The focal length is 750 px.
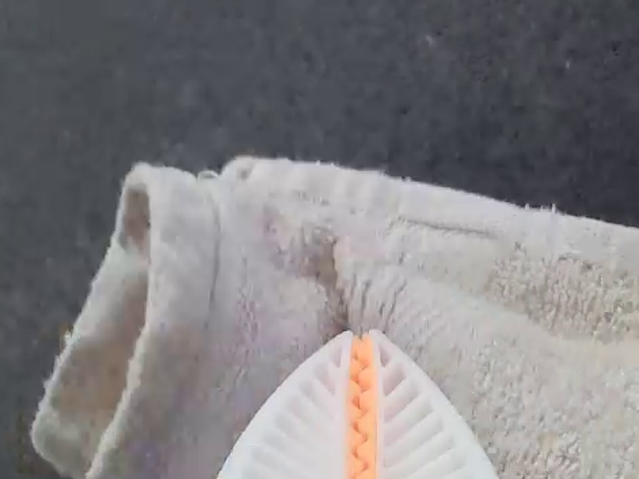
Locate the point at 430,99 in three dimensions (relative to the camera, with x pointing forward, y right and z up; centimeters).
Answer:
(22.2, 3.4, 4.2)

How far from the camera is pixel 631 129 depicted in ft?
0.606

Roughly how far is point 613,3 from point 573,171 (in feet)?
0.210

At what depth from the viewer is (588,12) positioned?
21.0 centimetres

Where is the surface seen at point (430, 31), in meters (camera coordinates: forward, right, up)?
(0.236, 0.036, 0.068)

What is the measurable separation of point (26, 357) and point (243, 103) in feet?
0.409

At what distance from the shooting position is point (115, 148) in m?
0.286

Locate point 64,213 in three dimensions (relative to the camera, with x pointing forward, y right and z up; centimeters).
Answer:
(28.5, -10.3, 1.0)

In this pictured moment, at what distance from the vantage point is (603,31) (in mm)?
204

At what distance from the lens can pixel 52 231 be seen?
0.931 ft

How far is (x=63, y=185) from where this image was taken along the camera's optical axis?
0.294 meters

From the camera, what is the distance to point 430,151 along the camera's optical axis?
0.700 feet

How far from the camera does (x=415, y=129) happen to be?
220 mm

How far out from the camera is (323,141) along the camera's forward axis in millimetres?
235
